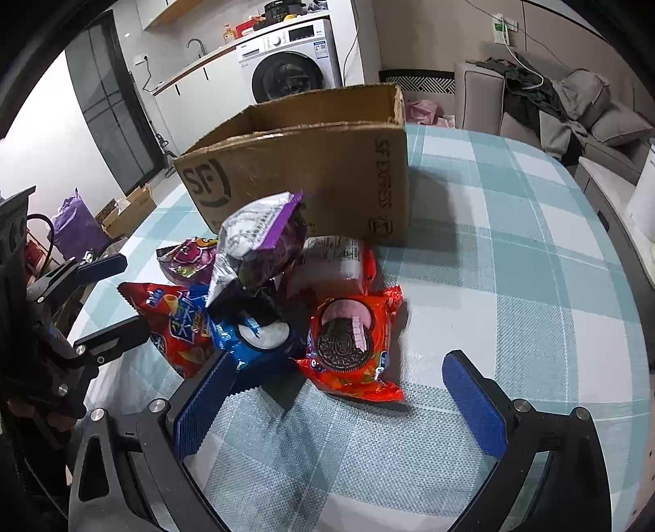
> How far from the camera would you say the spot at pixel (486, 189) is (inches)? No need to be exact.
~10 inches
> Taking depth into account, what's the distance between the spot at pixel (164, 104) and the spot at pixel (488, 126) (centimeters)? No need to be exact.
~275 centimeters
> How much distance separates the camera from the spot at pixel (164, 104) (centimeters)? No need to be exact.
~155 centimeters
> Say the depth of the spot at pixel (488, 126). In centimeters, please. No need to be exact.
~90 centimeters
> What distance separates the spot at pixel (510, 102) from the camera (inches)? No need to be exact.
~29 inches
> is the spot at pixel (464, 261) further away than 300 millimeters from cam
no
